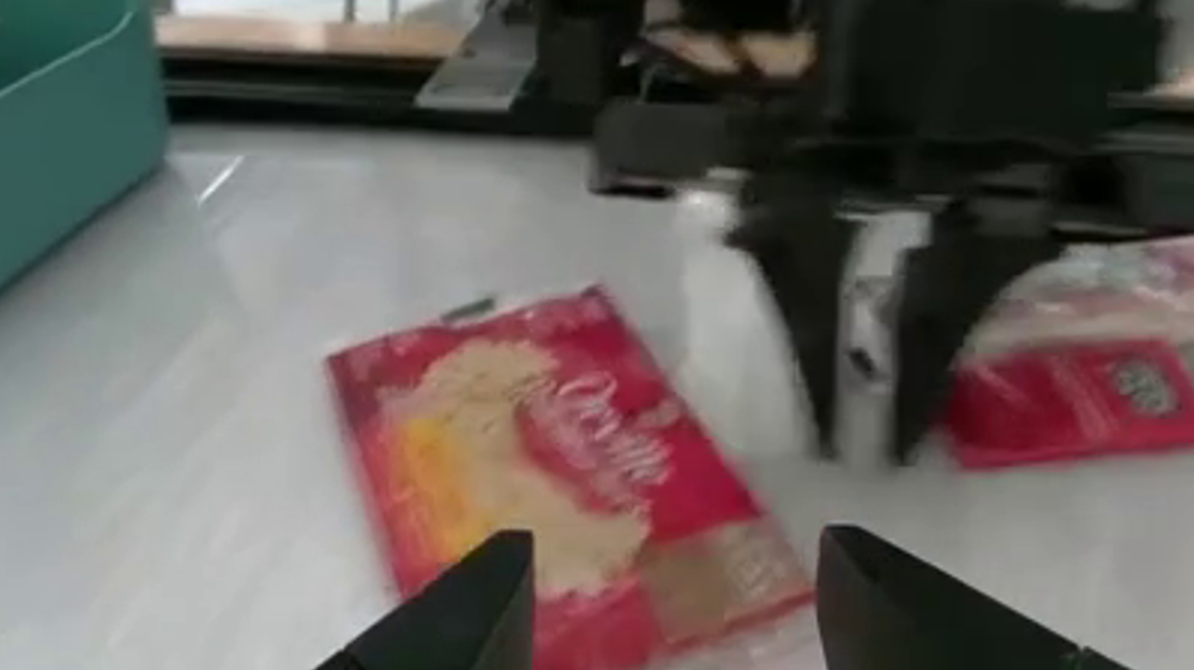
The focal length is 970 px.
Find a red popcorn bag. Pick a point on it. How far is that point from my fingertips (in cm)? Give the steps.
Where the fingertips would meet: pixel (677, 586), depth ~ 11.0 cm
Red popcorn bag: pixel (525, 432), depth ~ 30.5 cm
Ahead = object depth - fingertip depth = 30.5 - 11.0 = 19.5 cm
Right of the fingertips ~ -3.0 cm
Down from the fingertips ~ -1.4 cm
Straight-line distance = sqrt(ahead**2 + right**2 + down**2) = sqrt(19.5**2 + (-3.0)**2 + (-1.4)**2) = 19.8 cm
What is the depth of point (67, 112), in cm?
40.0
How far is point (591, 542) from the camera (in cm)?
26.9
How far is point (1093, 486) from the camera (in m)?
0.30
